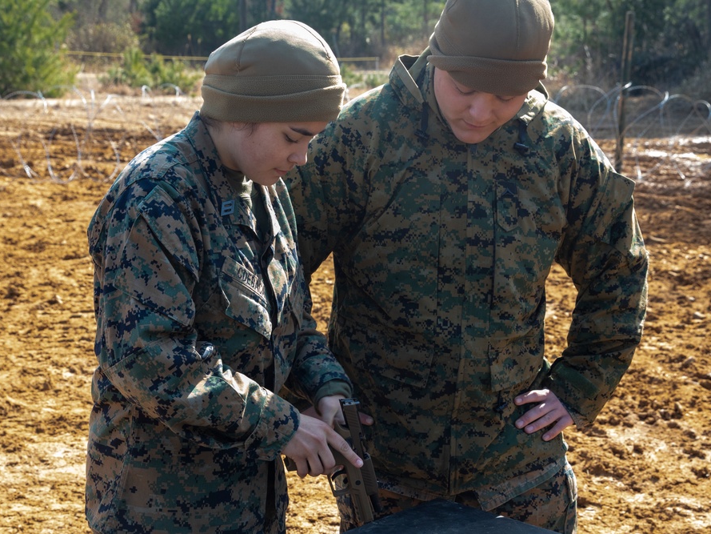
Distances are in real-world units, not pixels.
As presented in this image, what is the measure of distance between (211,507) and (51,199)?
798 cm

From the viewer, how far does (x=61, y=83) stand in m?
17.9

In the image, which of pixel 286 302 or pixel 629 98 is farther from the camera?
pixel 629 98

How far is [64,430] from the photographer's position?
4.62 metres

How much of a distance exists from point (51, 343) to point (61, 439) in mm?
1407

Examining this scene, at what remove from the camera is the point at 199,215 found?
1.82 metres

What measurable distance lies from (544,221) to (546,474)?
0.70m

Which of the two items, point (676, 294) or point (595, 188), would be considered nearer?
point (595, 188)

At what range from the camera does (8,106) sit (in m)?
15.6

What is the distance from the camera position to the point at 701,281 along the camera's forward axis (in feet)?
23.0

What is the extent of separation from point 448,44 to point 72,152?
34.4ft

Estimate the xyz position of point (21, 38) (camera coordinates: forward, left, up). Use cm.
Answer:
(1755, 668, 457)

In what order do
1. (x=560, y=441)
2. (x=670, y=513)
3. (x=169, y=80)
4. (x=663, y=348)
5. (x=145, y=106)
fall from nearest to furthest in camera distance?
(x=560, y=441) < (x=670, y=513) < (x=663, y=348) < (x=145, y=106) < (x=169, y=80)

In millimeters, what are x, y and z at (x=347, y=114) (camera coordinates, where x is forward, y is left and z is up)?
(2342, 21, 407)

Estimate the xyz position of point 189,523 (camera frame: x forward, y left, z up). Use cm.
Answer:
(195, 37, -57)

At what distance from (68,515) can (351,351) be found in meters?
2.06

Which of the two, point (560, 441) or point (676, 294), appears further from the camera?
point (676, 294)

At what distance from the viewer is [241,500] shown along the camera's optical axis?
6.66 ft

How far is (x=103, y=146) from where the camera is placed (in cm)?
1237

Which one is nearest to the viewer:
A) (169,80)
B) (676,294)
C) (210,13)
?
(676,294)

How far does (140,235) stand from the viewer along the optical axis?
1707 mm

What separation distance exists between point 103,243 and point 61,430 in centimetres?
312

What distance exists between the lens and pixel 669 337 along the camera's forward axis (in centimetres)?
590
